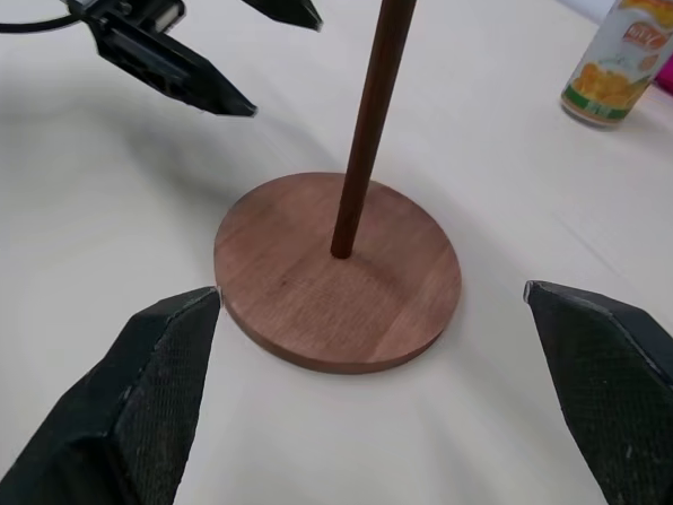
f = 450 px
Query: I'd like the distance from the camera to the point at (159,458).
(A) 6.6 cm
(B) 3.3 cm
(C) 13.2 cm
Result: (A) 6.6 cm
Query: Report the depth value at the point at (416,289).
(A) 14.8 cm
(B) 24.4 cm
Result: (B) 24.4 cm
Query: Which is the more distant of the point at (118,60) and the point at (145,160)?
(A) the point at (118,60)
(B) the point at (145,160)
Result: (B) the point at (145,160)
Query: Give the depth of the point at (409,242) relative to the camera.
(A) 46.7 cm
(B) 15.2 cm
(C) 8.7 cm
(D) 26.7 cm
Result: (D) 26.7 cm
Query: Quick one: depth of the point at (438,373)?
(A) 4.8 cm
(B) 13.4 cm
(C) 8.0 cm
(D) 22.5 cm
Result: (D) 22.5 cm
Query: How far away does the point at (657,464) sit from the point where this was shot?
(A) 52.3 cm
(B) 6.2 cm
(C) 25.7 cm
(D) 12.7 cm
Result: (B) 6.2 cm
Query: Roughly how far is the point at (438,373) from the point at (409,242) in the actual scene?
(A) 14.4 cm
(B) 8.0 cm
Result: (B) 8.0 cm
